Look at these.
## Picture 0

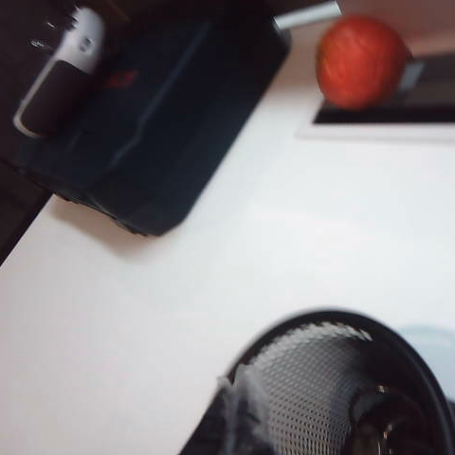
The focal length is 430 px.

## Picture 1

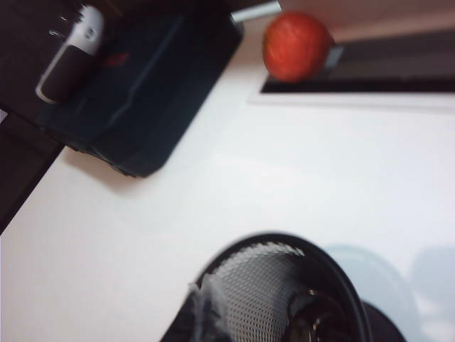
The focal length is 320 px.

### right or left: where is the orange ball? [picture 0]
right

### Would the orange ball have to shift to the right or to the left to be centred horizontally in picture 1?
left

